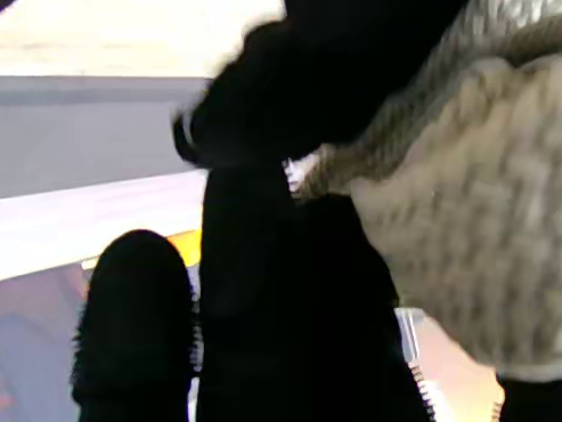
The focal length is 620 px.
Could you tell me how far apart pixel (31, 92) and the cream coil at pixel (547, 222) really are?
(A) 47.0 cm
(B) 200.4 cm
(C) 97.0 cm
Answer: A
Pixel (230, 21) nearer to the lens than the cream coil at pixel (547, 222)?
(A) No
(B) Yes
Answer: A
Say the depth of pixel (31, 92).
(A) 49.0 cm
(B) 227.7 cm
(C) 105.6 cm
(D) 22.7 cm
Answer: A
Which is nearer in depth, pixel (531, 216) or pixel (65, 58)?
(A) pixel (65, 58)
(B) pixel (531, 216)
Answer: B
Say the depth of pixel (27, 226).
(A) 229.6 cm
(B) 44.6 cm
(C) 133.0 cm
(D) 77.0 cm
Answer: B
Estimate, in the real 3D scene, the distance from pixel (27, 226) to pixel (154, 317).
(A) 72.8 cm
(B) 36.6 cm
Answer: B
